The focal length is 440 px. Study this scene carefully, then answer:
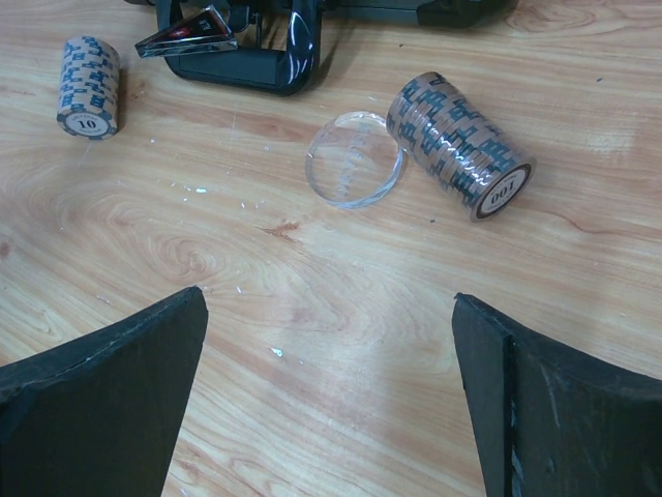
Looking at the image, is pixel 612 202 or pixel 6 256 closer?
pixel 612 202

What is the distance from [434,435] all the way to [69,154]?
1.158ft

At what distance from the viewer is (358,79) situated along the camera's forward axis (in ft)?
0.91

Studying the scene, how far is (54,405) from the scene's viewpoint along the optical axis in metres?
0.07

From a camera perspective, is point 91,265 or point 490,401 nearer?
point 490,401

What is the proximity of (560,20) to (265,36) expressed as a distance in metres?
0.19

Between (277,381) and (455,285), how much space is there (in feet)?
0.36

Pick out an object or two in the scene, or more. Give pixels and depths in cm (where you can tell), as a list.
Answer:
- bare table (636, 228): 19.3 cm
- clear disc (356, 161)

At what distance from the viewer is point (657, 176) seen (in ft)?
0.64

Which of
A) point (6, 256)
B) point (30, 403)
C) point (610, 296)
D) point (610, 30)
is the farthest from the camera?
point (6, 256)

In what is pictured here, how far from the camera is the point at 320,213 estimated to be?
0.26 meters

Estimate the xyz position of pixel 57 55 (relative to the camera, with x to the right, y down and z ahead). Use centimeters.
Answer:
(-25.7, -18.2, 42.1)

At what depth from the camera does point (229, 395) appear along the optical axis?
252 mm

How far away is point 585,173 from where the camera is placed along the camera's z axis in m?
0.21

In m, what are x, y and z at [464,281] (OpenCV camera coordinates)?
(0.066, 0.016, 0.217)

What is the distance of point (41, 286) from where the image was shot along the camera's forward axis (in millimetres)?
340

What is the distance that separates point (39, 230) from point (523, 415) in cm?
38.8

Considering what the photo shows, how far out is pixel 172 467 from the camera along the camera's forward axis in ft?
0.83
